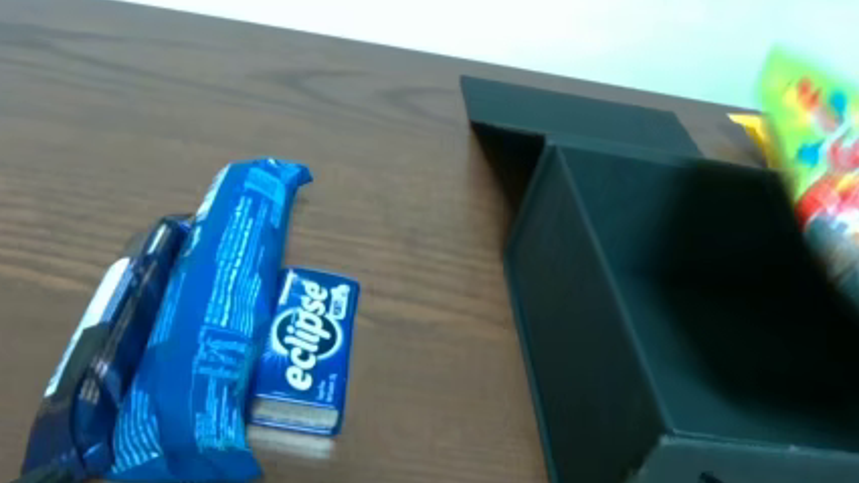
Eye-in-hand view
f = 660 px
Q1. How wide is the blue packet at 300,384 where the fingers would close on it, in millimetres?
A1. ~36 millimetres

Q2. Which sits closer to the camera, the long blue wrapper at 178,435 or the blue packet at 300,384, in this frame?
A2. The long blue wrapper

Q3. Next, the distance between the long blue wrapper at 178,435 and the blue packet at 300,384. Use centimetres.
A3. ~5.4 centimetres

